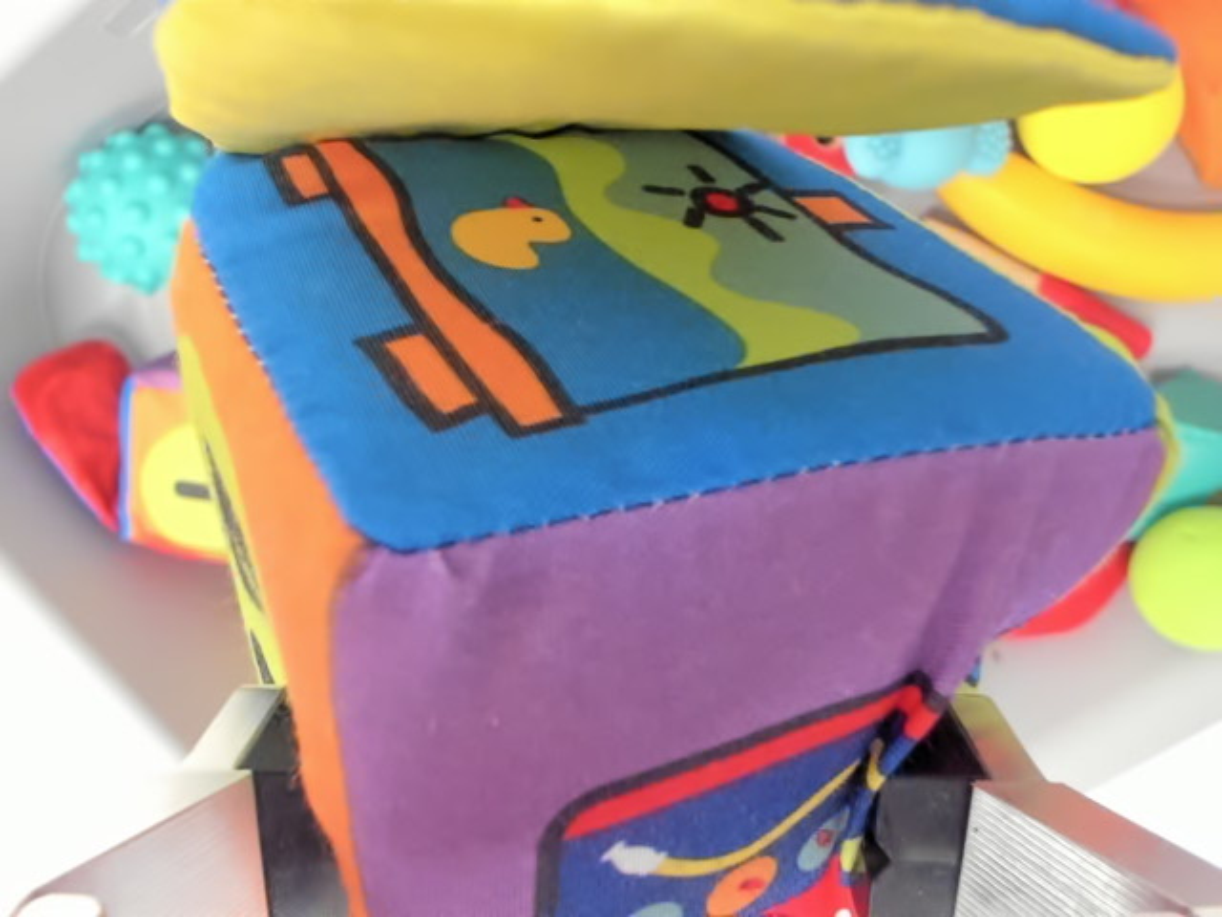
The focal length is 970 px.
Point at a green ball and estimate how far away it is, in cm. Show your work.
Pixel: (1177, 558)
Endpoints: (1176, 512), (1176, 642)
Apparent size = 642 - 512 = 130 px
True size ≈ 5.6 cm
Distance = focal length × true size / apparent size = 970 × 5.6 / 130 = 41.8 cm
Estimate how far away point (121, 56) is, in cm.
37.3
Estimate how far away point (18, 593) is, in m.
0.393
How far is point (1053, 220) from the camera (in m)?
0.405
